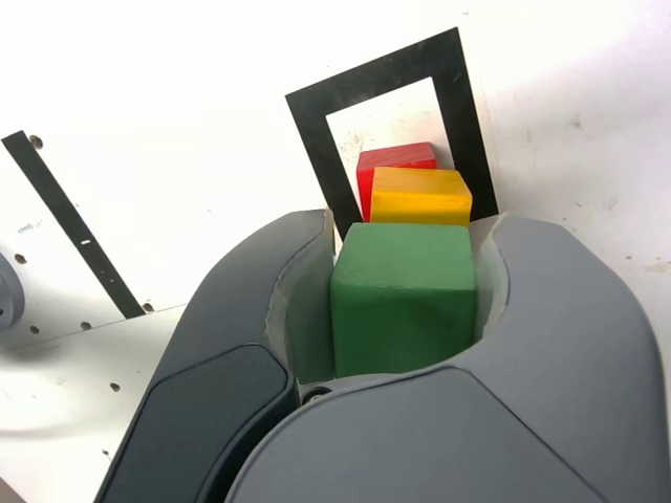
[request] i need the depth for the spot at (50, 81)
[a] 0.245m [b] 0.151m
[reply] a
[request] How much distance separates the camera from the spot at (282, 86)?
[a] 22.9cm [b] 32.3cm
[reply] a
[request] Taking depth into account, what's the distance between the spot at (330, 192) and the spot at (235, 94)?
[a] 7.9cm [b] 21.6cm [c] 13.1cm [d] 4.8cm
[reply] a
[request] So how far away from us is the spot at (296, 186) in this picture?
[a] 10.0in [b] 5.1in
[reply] a
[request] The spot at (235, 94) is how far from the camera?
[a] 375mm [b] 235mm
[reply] b
